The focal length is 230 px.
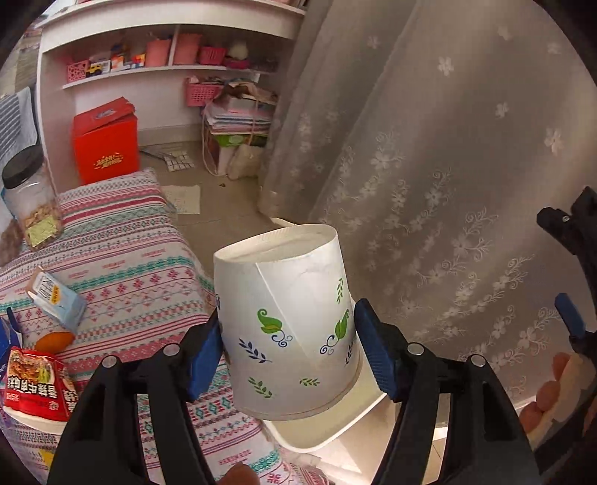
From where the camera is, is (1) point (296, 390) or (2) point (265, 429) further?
(2) point (265, 429)

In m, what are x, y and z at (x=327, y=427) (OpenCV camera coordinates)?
(0.044, 0.242, 0.235)

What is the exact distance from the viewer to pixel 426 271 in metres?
0.38

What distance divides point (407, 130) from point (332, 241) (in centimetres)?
40.4

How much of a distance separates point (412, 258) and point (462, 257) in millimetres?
132

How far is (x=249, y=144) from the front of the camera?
0.83 meters

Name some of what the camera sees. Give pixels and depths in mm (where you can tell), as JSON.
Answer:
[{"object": "white paper cup", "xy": [287, 328], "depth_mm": 84}, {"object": "red snack packet", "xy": [34, 384]}, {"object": "black-lidded jar", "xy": [30, 198]}, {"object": "red box", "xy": [106, 144]}, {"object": "white square bin", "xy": [317, 442], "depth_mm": 212}, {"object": "lace curtain", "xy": [429, 149]}]

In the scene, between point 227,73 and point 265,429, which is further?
point 227,73

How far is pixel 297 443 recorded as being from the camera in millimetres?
212

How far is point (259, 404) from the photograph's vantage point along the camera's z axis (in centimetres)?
9.1

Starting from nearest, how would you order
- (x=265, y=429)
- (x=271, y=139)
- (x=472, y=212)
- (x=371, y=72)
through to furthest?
(x=265, y=429), (x=472, y=212), (x=371, y=72), (x=271, y=139)

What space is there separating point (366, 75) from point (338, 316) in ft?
1.93

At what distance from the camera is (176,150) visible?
3.215 ft

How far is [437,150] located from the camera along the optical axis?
362 millimetres

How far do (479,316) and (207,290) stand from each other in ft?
1.81

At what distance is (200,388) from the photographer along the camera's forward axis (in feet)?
0.21

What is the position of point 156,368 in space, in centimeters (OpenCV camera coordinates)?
(-4.8, 4.2, 6.1)

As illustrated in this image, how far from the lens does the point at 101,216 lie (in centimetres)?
31.7
